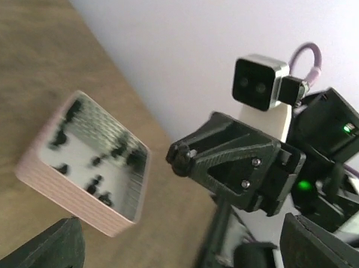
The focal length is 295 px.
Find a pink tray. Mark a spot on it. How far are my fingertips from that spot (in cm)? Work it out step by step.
Where the fingertips would meet: at (182, 233), depth ≈ 9.5 cm
Pink tray: at (65, 196), depth ≈ 38.5 cm
Ahead = object depth − fingertip depth = 38.5 − 9.5 = 29.0 cm
Right of the fingertips ≈ -15.3 cm
Down from the fingertips ≈ 5.6 cm
Total distance = √(ahead² + right² + down²) = √(29.0² + (-15.3)² + 5.6²) = 33.3 cm
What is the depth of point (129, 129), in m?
0.629
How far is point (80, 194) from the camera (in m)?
0.381
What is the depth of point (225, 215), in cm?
74.7
